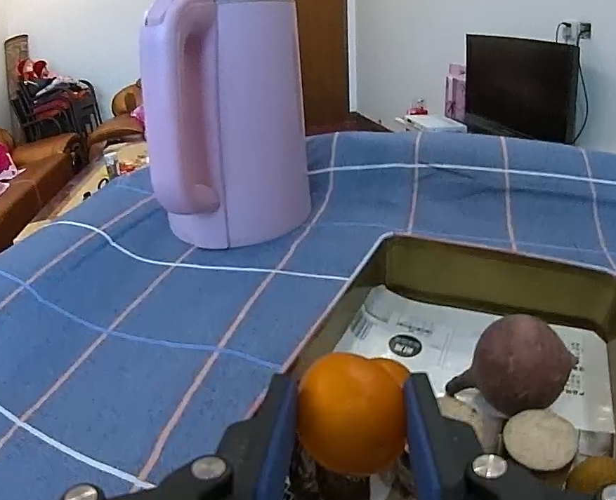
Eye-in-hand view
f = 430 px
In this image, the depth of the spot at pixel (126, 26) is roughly 346.5 cm.
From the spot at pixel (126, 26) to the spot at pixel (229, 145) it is 412.8 cm.
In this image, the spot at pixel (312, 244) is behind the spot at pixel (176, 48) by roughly 11.2 cm.
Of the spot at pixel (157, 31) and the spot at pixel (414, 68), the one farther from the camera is the spot at pixel (414, 68).
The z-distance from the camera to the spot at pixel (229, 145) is 32.5 cm.
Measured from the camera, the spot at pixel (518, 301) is 24.0 cm away.
